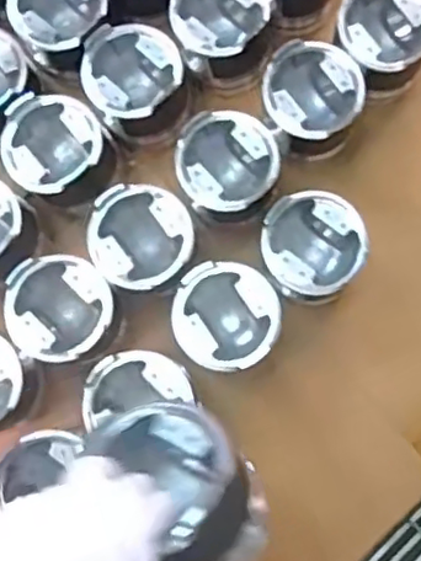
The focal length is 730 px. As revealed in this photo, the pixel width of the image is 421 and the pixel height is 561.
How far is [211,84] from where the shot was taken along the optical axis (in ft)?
2.626

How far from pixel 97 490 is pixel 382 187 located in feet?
1.630

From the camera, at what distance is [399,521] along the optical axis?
73.3cm

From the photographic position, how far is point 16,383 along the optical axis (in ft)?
2.252

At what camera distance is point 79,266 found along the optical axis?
27.17 inches

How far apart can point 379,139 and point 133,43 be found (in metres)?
0.285

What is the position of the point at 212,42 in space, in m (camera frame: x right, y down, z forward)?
(0.002, -0.240, 0.730)

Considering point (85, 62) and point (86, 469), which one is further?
point (85, 62)

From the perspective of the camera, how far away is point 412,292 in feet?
2.560

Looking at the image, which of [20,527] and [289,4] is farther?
[289,4]

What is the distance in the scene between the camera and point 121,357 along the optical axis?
671mm

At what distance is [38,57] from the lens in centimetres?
77.5

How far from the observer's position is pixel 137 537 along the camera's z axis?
0.415 meters

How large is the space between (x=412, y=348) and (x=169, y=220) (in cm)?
29.5

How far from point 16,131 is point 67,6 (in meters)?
0.158

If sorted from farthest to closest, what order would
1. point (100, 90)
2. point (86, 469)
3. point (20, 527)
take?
1. point (100, 90)
2. point (86, 469)
3. point (20, 527)

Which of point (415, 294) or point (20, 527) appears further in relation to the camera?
point (415, 294)

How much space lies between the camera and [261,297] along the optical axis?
679mm

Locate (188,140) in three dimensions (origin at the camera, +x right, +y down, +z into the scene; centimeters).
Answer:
(-2.0, -13.5, 70.4)

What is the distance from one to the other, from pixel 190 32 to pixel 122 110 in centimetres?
11.0

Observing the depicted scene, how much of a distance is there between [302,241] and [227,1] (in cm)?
26.7

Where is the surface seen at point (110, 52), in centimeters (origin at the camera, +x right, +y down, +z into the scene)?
(-10.2, -23.3, 74.5)

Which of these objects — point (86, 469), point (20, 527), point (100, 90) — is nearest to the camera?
point (20, 527)
